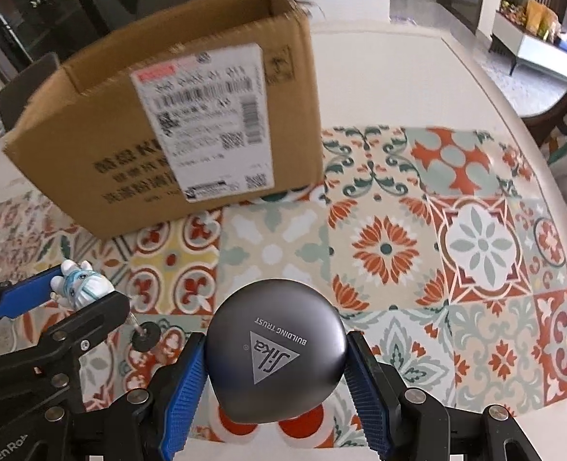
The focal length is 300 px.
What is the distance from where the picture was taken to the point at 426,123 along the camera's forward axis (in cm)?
29.0

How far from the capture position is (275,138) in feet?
0.670

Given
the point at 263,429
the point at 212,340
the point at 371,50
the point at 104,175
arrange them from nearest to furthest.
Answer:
the point at 212,340 < the point at 263,429 < the point at 104,175 < the point at 371,50

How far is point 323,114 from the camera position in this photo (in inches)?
12.33

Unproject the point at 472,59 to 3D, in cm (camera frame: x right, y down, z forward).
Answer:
(30.6, -28.8, 35.4)

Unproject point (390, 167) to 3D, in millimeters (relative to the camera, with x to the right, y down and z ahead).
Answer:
(101, -61, 266)

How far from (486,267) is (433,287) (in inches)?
2.17

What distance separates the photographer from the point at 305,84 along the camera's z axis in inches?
6.69

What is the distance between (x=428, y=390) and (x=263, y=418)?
0.143 metres

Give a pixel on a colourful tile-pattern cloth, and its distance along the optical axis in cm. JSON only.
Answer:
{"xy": [440, 245], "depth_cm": 22.3}

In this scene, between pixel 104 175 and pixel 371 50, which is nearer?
pixel 104 175

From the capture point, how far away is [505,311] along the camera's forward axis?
0.612ft

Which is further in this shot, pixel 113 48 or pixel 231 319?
pixel 113 48

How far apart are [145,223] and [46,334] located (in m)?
0.180

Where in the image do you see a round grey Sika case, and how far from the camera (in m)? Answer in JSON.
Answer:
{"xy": [276, 356], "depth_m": 0.095}

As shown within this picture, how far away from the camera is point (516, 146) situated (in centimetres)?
26.3

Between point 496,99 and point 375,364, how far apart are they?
1.341 feet

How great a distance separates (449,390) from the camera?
16.8 cm

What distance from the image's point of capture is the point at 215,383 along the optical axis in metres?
0.096
